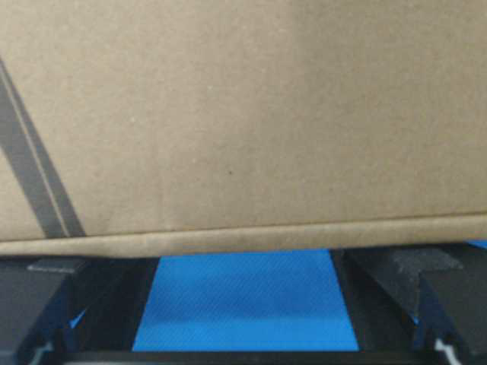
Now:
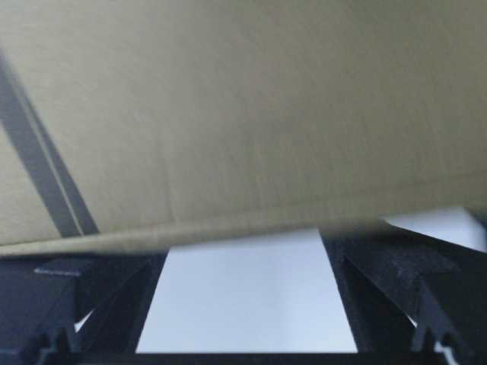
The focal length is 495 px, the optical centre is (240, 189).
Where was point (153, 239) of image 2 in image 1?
moved
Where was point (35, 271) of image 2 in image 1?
on the gripper
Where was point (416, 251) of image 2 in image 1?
on the gripper
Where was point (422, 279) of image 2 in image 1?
on the gripper
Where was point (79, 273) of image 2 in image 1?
on the gripper
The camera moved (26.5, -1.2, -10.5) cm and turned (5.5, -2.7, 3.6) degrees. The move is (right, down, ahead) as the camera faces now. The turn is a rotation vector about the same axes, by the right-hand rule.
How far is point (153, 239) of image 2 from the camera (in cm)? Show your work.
Match in image 1: it moved, so can't triangulate
Depth ≈ 9.6 cm
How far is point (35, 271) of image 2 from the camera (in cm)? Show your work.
Match in image 1: it moves with the camera, so can't triangulate
Depth ≈ 9.1 cm
